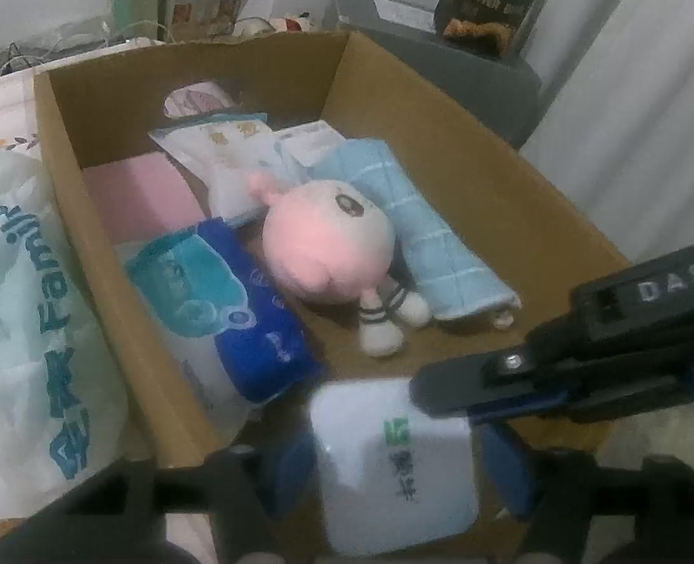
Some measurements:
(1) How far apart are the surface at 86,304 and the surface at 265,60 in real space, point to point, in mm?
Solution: Estimated: 266 mm.
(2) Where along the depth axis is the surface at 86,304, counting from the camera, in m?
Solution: Somewhere near 0.198 m.
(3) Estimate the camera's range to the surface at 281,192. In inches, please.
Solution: Estimated at 12.3 in.
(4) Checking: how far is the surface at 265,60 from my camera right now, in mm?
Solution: The depth is 368 mm.
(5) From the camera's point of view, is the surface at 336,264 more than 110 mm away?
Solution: yes
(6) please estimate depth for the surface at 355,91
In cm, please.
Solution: It's roughly 41.4 cm from the lens.
